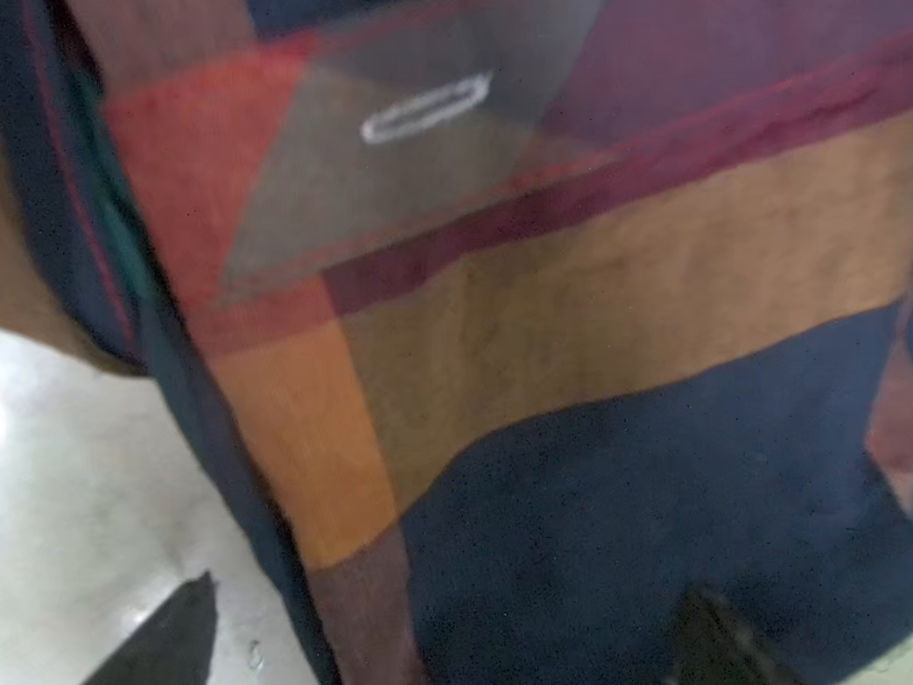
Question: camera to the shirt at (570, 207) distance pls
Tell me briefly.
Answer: That's 97 millimetres.

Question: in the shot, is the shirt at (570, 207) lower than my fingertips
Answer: No.

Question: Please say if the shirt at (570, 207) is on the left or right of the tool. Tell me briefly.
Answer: Right, as far as I can tell.

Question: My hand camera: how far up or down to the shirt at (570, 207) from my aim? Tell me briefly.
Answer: Around 55 millimetres up, I think.

